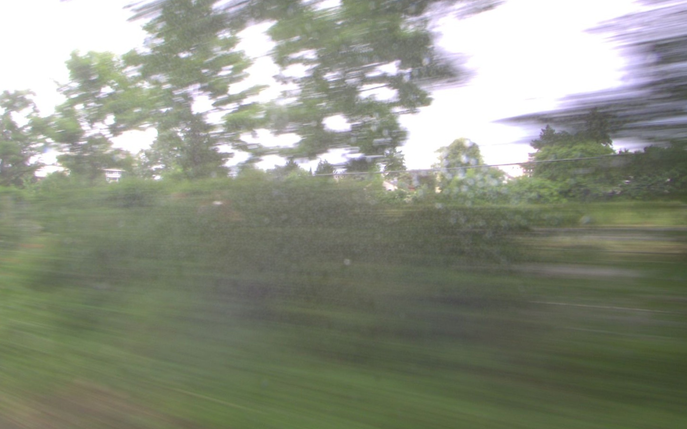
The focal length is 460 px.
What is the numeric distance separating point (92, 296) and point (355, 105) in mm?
3113

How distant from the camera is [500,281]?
3473 millimetres

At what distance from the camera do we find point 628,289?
2.74m

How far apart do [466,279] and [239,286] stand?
1.83 metres

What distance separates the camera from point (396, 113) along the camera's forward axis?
2.60 metres

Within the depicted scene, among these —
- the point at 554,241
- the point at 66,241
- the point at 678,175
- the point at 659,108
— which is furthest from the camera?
the point at 66,241

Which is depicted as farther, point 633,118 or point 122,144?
point 122,144

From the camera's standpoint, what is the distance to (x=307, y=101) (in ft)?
14.4

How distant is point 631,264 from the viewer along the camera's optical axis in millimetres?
2744

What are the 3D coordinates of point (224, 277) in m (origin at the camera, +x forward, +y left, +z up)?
(3.45, 0.90, -0.46)

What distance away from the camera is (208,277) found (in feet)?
11.1

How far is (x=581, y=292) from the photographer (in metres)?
3.27

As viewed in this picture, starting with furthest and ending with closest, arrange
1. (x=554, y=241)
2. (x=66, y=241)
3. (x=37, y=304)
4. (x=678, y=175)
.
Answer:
1. (x=66, y=241)
2. (x=37, y=304)
3. (x=554, y=241)
4. (x=678, y=175)

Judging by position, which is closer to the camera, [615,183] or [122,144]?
[615,183]

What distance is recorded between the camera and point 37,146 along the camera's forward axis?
27.0 m

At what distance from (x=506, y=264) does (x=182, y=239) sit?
9.87 ft

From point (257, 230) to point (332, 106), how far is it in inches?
53.7

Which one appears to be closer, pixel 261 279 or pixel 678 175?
pixel 678 175

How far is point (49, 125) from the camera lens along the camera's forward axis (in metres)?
19.6

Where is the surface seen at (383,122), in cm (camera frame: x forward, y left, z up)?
(296, -26, 57)

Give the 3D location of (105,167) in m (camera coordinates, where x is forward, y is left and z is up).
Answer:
(22.33, 11.68, 2.19)

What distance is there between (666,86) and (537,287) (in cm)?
137

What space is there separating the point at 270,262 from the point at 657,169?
2.37 m
